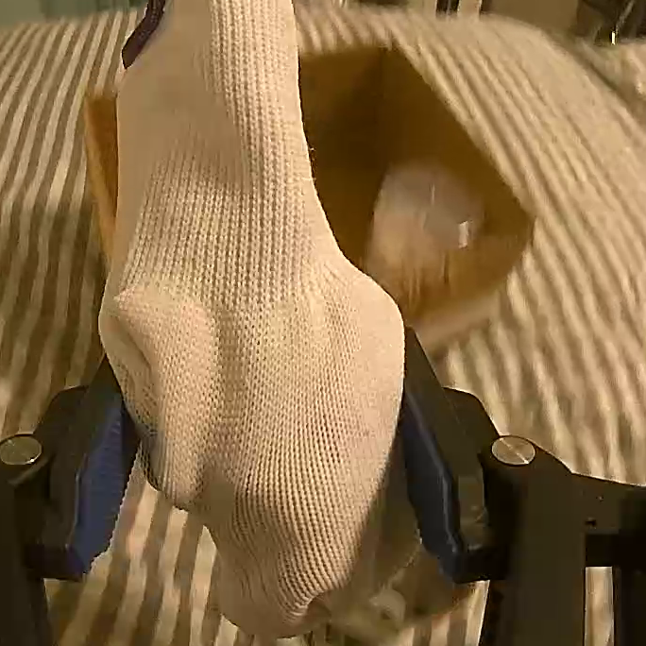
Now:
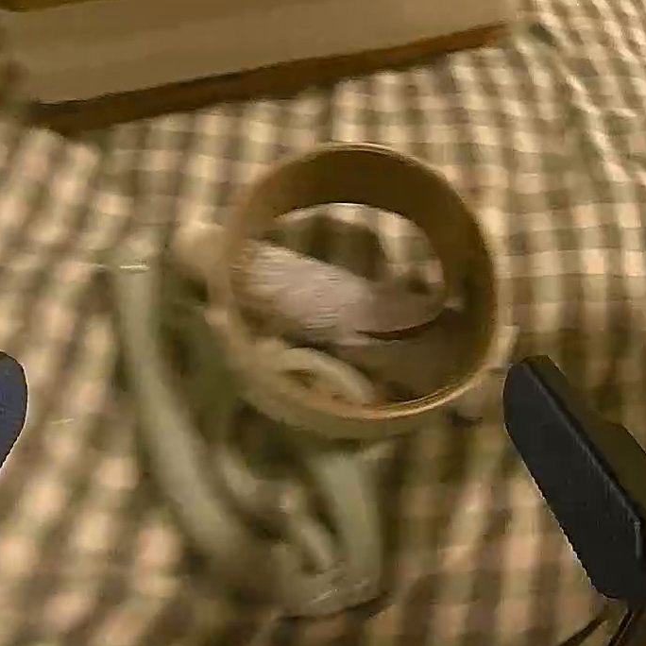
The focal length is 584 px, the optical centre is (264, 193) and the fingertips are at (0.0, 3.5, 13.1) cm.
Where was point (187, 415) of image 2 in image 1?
[301, 638]
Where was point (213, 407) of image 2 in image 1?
[315, 631]
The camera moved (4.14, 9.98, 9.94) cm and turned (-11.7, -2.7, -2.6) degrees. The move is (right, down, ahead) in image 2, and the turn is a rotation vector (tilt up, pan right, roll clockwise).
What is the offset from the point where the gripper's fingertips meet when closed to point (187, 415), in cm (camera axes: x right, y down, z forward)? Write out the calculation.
Match in image 1: (301, 638)
Lens distortion: noticeable, but triangulation still works here
Without the rotation = (301, 638) rotated by (11.7, 2.7, 2.6) degrees = (307, 476)
Disparity in x = 307 - 187 = 120 px
Pixels from centre = 307 - 264 = 43 px
Depth = (focal length · move right - pixels from centre · move ahead) / disparity = (584 · 4.14 - 43 · 9.94) / 120 = (2417.76 - 427.42) / 120 = 1990.34 / 120 = 16.6 cm
Right of the camera ≈ -2.3 cm
Down from the camera ≈ 6.7 cm
Offset = (right, down, depth) - fingertips = (-2.3, 6.7, 16.6) - (0.0, 3.5, 13.1) = (-2.3, 3.2, 3.5) cm
Would closing now pinch that exact spot? no
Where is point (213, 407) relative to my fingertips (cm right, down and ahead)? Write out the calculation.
Match in image 1: (315, 631)
Lens distortion: too large to triangulate
Depth by eye ≈ 16.4 cm
Right of the camera ≈ -1.5 cm
Down from the camera ≈ 6.3 cm
Offset = (right, down, depth) - fingertips = (-1.5, 6.3, 16.4) - (0.0, 3.5, 13.1) = (-1.5, 2.8, 3.3) cm
Would closing now pinch that exact spot? no
